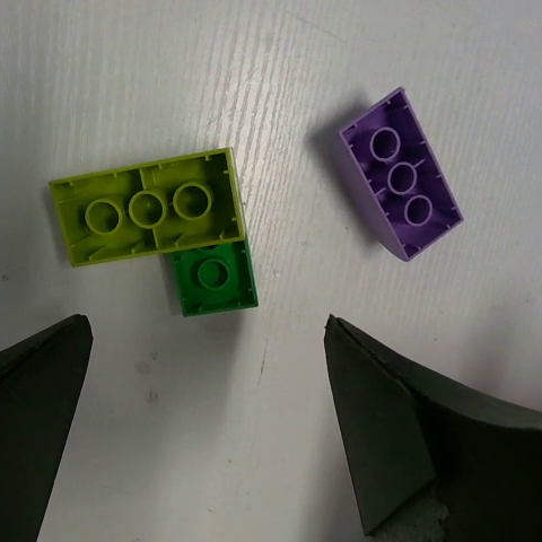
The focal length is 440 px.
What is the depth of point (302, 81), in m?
0.182
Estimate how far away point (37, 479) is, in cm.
11.1
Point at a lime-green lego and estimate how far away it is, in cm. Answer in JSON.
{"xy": [146, 207], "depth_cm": 15.9}
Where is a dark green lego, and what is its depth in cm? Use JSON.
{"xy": [215, 279], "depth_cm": 17.9}
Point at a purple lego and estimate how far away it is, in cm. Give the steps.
Position in the image: (399, 173)
Edge pixels: (364, 113), (427, 246)
Size in pixels = √((427 − 364)² + (246 − 113)²) = 147 px
Physical size ≈ 6.2 cm
Distance from the camera = focal length × physical size / size in pixels = 440 × 6.2 / 147 = 18.6 cm
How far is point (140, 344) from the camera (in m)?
0.194
